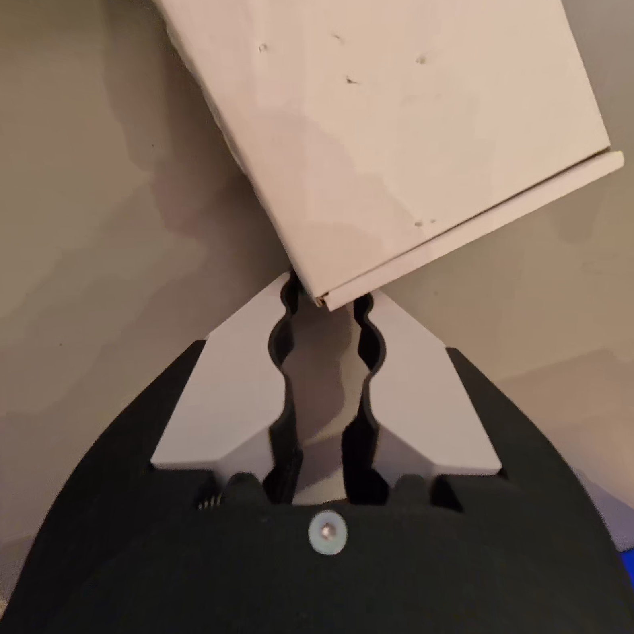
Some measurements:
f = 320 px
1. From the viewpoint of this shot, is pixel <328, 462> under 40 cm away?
Yes
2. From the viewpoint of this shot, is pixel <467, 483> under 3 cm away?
No
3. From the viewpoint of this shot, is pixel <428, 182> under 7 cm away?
No
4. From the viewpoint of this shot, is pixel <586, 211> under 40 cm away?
Yes
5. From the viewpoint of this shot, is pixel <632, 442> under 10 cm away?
No
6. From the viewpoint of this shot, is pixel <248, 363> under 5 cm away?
No
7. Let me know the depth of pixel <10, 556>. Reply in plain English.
Looks like 16.9 cm.
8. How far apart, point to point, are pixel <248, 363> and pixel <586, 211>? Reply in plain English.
I get 17.8 cm.
